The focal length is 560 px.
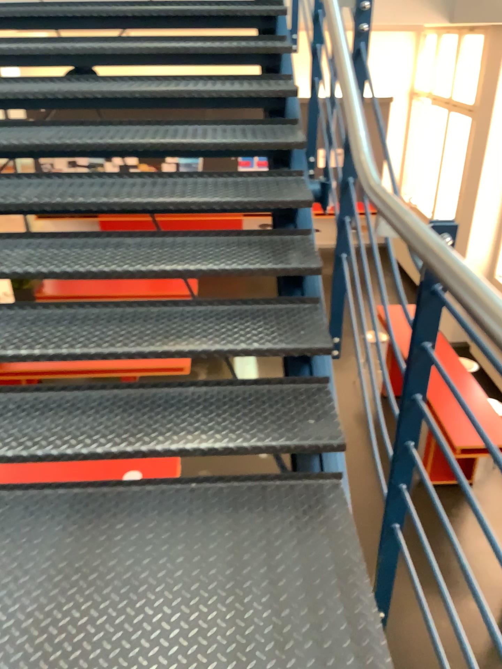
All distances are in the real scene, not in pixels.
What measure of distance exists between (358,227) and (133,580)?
1.15m

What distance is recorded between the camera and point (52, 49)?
2824mm

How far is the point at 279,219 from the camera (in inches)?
90.3

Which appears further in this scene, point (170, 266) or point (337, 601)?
point (170, 266)

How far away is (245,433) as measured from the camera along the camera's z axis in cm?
177

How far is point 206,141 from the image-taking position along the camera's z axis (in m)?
2.59

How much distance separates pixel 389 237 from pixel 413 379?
37 cm

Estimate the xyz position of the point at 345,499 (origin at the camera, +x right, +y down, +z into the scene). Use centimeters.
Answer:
(29, 53, 173)

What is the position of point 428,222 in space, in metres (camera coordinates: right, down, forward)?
(0.31, -0.18, 0.98)

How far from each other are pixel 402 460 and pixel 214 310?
0.98 meters

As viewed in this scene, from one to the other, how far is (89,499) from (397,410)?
0.99 m

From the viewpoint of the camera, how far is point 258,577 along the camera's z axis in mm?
1488

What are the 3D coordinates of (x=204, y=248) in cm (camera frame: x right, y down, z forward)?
(-18, -30, 216)

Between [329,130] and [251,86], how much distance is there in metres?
1.51

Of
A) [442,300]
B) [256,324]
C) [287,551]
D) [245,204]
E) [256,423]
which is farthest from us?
[245,204]

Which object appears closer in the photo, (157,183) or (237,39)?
(157,183)

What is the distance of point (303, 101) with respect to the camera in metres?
2.56

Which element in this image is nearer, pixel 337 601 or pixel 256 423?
pixel 337 601

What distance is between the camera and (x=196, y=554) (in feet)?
5.11

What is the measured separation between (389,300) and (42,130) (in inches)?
70.4

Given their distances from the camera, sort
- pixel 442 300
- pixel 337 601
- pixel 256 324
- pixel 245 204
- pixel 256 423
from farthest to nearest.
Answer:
pixel 245 204 > pixel 256 324 > pixel 256 423 > pixel 337 601 > pixel 442 300

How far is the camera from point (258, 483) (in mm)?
1801

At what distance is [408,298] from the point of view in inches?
48.3
